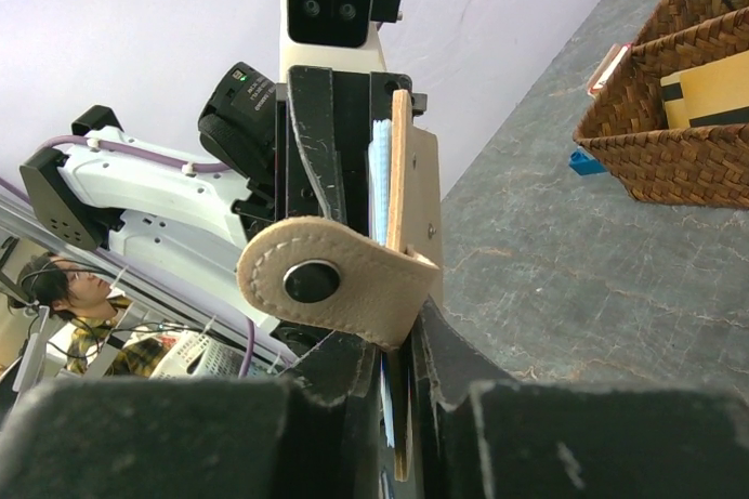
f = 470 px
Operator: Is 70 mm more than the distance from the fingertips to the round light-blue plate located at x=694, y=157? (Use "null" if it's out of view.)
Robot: null
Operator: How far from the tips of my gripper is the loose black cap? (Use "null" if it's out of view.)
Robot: null
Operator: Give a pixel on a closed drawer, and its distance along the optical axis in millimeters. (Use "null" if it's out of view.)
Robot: null
